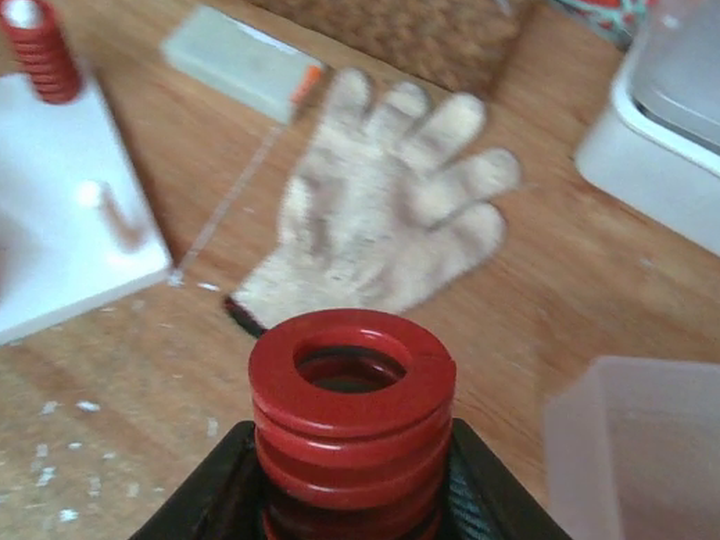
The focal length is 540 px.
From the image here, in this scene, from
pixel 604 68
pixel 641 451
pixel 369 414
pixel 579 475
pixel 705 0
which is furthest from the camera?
pixel 604 68

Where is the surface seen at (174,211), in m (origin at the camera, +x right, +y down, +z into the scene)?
(-0.110, -0.035, 0.316)

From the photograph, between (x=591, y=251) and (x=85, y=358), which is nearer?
(x=85, y=358)

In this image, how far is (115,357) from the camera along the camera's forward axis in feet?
0.912

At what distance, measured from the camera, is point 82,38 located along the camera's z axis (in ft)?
1.171

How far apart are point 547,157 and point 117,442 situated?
1.045 ft

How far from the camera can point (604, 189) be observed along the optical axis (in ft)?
1.195

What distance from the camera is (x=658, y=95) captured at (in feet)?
0.958

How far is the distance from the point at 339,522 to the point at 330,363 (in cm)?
2.3

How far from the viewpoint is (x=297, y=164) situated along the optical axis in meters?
0.342

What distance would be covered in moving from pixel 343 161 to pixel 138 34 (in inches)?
6.86

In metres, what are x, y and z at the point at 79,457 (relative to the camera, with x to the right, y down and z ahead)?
(-0.135, 0.090, 0.257)

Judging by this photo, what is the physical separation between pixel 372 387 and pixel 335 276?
0.212 m

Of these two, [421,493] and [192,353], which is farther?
[192,353]

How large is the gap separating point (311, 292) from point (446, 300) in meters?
0.081

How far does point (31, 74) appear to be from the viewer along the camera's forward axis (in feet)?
0.962

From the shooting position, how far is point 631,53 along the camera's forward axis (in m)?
0.329

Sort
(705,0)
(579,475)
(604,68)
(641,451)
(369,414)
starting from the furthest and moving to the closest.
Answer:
(604,68)
(641,451)
(705,0)
(579,475)
(369,414)

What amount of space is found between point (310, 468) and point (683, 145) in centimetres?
31.5

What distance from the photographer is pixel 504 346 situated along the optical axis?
0.314 metres

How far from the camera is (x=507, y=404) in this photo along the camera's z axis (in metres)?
0.300

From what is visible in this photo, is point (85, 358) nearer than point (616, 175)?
Yes

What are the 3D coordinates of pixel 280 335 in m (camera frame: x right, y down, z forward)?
(-0.012, 0.010, 0.081)
